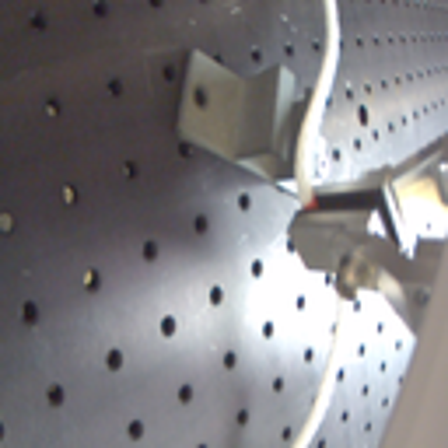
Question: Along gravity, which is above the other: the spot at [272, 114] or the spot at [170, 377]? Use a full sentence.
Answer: Of the spot at [272, 114] and the spot at [170, 377], the spot at [272, 114] is higher.

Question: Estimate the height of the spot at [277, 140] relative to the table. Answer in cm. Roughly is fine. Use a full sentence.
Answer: Relative to the table, the height of the spot at [277, 140] is 3 cm.

